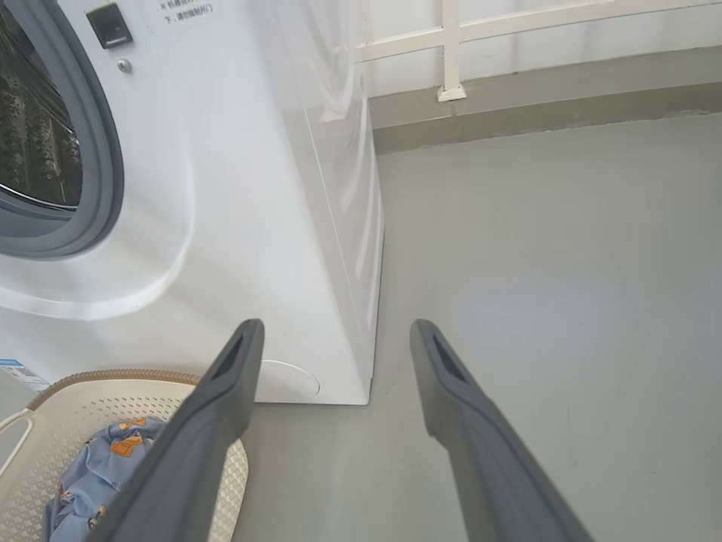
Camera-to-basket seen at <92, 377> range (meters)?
0.440 meters
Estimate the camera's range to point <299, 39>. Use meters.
0.255 meters
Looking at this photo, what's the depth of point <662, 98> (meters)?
0.924 meters
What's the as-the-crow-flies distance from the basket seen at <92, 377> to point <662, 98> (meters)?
1.288 meters
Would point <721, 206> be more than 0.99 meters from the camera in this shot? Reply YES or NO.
NO
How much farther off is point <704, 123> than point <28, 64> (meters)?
0.389 meters
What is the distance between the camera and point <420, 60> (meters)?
1.013 meters
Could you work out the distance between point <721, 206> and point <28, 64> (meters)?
1.159 meters
